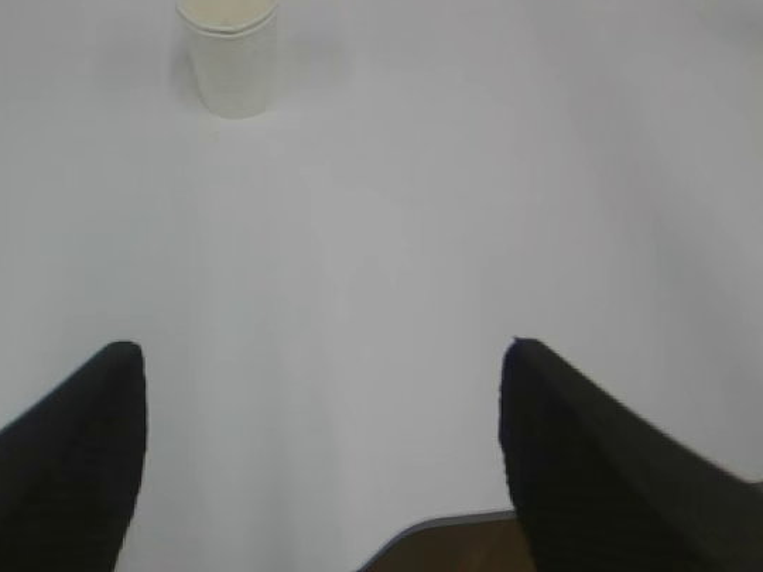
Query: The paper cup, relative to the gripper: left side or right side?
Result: Left.
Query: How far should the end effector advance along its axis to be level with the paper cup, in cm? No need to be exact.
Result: 33 cm.
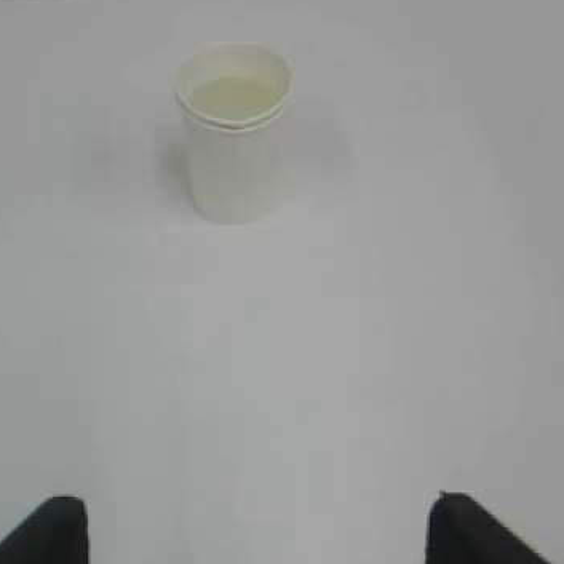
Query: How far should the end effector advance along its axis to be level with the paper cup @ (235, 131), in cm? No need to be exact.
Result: 34 cm.
